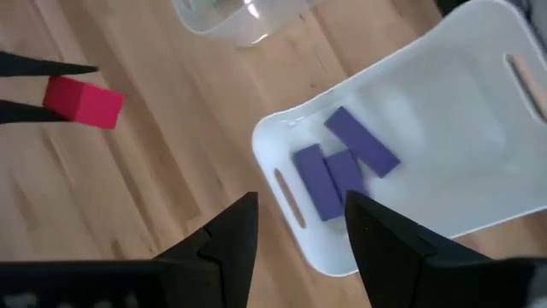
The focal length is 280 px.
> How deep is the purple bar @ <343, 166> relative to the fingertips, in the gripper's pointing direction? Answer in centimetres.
15.1 centimetres.
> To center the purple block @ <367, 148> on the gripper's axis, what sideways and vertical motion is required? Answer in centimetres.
Right: 7.3 centimetres; down: 3.0 centimetres.
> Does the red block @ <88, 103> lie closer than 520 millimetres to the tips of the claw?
Yes.
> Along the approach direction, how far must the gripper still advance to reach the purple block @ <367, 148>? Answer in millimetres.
148 millimetres.
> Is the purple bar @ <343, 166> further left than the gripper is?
No.
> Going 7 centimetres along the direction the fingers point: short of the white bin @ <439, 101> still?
Yes.
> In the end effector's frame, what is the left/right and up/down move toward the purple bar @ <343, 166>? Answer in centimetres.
Right: 5.2 centimetres; down: 4.9 centimetres.
